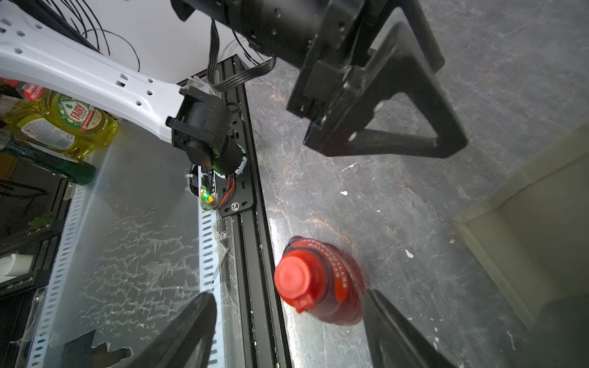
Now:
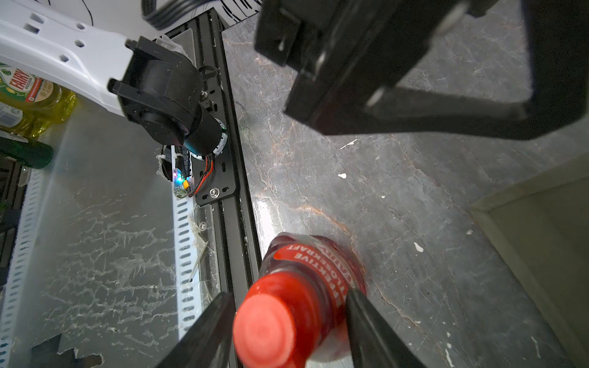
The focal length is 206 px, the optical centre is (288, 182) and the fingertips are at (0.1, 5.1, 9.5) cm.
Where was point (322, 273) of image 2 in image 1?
[329, 259]
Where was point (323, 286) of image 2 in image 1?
[329, 265]
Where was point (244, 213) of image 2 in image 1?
[260, 224]
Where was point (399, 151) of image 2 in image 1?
[392, 173]
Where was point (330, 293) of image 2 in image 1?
[333, 271]
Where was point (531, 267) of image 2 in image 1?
[503, 271]
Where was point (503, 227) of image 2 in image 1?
[479, 237]
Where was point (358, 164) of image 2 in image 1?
[357, 183]
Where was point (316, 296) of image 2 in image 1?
[323, 267]
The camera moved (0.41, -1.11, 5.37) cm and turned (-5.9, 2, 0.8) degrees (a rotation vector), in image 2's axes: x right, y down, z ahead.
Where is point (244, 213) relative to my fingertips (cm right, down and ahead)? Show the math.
In image 1: (260, 224)
Lens distortion: small, but non-square pixels can throw off triangulation
Depth ≈ 30.2 cm
Right of the camera ≈ -6.4 cm
Down from the camera ≈ 4.2 cm
Offset = (right, down, depth) − fingertips = (-6.4, 4.2, 30.2) − (0.1, 5.1, 9.5) = (-6.5, -0.9, 20.7) cm
Would the fingertips close on that exact spot? no
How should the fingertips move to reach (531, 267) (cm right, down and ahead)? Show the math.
In image 1: (503, 271)
Lens distortion: small
Without the rotation = (503, 271) rotated by (5.9, -2, -0.8) degrees = (482, 242)
Shift in x = 482 − 531 = -49 px
Pixels from centre = 482 − 288 = 194 px
Depth = (focal length × move right − pixels from centre × move ahead) ÷ shift = (206 × 0.41 − 194 × 5.37) ÷ (-49) = (84.46 − 1041.78) ÷ (-49) = -957.32 ÷ (-49) = 19.5 cm
Right of the camera ≈ 23.0 cm
Down from the camera ≈ 7.5 cm
Offset = (right, down, depth) − fingertips = (23.0, 7.5, 19.5) − (0.1, 5.1, 9.5) = (22.9, 2.4, 10.0) cm
Would the fingertips close on that exact spot? no
